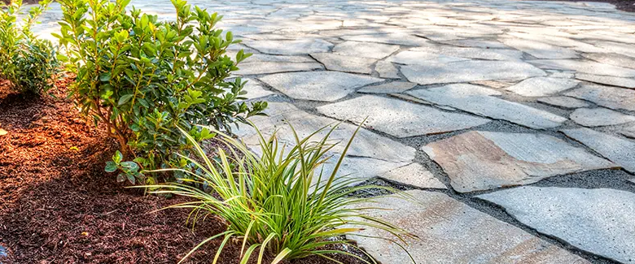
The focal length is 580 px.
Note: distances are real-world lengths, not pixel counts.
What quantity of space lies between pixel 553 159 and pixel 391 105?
0.86 meters

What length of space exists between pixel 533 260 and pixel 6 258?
1264 mm

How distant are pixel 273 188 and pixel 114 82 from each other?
0.57 metres

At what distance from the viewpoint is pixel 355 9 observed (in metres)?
7.35

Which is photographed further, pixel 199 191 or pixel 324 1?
pixel 324 1

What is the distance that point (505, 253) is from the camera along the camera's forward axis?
1495 mm

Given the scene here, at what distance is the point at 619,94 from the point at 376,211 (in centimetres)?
196

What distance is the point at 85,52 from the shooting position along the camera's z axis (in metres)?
1.63

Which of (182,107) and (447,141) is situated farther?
(447,141)

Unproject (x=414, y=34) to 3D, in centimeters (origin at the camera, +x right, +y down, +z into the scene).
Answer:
(85, -85, 500)

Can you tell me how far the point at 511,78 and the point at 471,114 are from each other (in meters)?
0.85

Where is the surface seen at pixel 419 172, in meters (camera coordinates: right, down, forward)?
(0.35, 0.14, 2.01)

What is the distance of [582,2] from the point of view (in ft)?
29.9

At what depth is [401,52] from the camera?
13.5 ft

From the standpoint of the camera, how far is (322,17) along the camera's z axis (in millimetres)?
6297

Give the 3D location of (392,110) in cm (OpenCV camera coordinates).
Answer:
(35, -10, 268)

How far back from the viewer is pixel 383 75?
3.36 meters

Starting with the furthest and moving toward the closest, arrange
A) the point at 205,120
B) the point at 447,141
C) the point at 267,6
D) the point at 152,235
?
the point at 267,6 > the point at 447,141 > the point at 205,120 > the point at 152,235

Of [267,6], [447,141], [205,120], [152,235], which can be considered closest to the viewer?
[152,235]

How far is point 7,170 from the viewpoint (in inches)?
69.9

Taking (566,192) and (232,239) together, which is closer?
(232,239)

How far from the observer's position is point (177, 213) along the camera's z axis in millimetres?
1558

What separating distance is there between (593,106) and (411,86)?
900 millimetres
